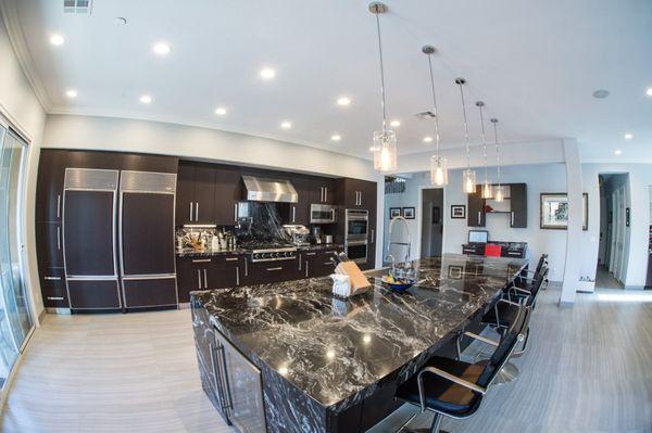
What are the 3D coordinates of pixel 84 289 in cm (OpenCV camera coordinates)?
(-321, 97, 397)

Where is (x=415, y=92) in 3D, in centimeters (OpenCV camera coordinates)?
(100, -138, 333)

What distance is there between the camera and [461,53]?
2537 mm

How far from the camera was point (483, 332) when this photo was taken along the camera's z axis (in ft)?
12.9

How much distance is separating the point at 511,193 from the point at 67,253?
817 cm

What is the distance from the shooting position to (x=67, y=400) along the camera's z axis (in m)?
2.27

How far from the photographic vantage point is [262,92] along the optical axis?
3387mm

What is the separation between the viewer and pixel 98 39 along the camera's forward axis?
244 cm

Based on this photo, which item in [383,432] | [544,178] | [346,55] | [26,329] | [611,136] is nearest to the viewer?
[383,432]

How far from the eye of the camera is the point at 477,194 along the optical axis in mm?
7012

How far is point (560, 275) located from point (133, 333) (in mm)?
7985

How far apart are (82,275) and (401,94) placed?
464 centimetres

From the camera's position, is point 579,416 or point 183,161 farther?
point 183,161

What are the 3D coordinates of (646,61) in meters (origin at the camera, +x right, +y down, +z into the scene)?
(2.73, -1.32, 2.54)

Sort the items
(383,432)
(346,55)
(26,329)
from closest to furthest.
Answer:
(383,432), (346,55), (26,329)

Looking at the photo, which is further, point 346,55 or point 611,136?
point 611,136

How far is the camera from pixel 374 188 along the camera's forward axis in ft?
22.7

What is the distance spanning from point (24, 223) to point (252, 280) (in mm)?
2881

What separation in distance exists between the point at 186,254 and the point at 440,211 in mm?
6753

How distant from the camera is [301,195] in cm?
588

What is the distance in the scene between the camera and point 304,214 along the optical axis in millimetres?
5906

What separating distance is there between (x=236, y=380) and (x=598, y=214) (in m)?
7.77

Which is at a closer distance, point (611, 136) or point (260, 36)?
point (260, 36)
